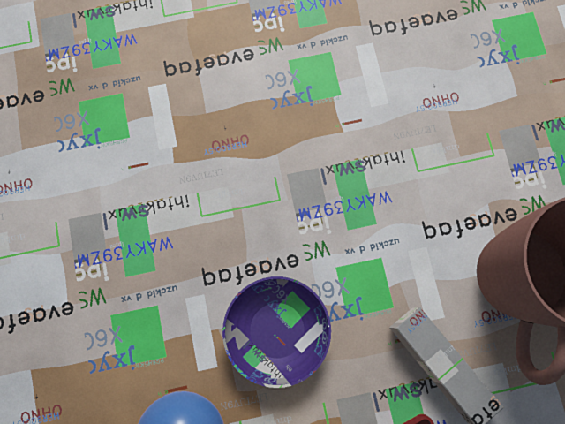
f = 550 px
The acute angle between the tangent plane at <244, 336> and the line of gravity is 52 degrees.
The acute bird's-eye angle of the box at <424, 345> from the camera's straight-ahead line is 38 degrees.
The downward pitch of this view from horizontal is 79 degrees.
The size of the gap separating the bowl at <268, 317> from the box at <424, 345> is 50 mm.
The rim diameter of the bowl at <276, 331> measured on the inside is 82 mm.
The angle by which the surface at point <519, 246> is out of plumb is 0 degrees.
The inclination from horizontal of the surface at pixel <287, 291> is 46 degrees.
